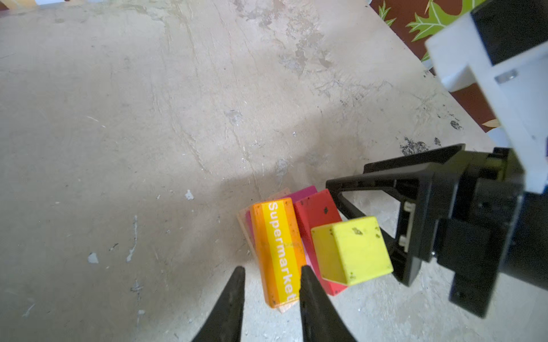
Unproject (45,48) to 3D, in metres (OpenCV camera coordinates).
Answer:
(-0.208, -0.103, 0.176)

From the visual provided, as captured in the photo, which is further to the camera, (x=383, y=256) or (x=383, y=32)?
(x=383, y=32)

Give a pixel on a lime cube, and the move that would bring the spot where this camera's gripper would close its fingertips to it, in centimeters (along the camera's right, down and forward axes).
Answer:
[352, 251], offset (4.3, -0.9, 0.9)

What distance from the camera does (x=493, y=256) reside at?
0.08 m

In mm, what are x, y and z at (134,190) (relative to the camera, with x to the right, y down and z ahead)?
(-111, 16, 154)

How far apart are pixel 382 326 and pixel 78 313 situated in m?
0.23

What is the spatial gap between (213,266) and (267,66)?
0.21m

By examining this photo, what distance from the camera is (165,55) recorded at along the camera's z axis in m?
0.20

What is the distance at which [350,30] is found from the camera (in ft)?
1.01

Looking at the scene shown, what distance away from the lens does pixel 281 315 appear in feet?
0.49

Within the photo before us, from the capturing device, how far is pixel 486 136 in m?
0.30

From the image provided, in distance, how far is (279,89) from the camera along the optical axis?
0.23 m

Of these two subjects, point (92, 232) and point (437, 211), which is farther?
point (92, 232)

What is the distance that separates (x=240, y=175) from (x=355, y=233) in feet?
0.36

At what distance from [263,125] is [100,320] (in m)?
0.19

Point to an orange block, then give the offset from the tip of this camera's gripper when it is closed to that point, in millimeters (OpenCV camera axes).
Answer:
[277,251], offset (4, -2, 27)

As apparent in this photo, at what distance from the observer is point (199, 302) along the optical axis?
13.9 cm

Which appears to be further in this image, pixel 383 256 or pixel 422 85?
pixel 422 85

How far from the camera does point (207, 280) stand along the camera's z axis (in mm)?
145

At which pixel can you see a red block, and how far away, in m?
[315,213], 0.137 m
